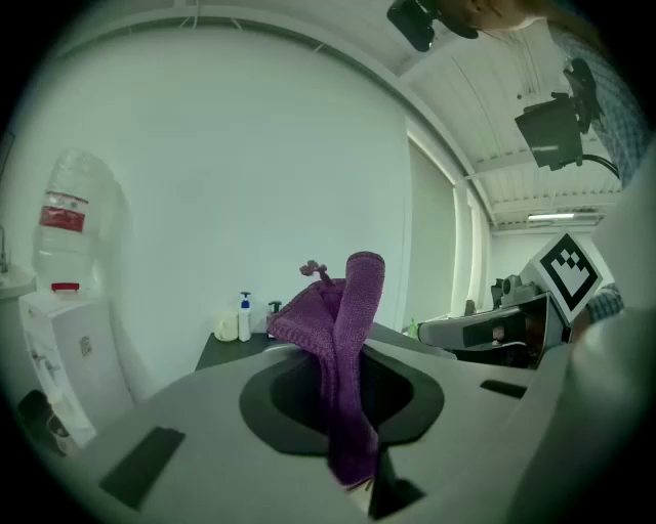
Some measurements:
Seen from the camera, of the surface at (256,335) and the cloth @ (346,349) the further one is the surface at (256,335).
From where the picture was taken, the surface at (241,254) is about 55 cm away.
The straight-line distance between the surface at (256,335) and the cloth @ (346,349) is 60 cm.
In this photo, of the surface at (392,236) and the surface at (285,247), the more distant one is the surface at (392,236).
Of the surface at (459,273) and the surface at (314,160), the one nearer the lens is the surface at (314,160).
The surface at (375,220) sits 87 cm from the camera.
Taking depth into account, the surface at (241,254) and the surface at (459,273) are 264 cm apart.
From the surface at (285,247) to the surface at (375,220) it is 54 cm.
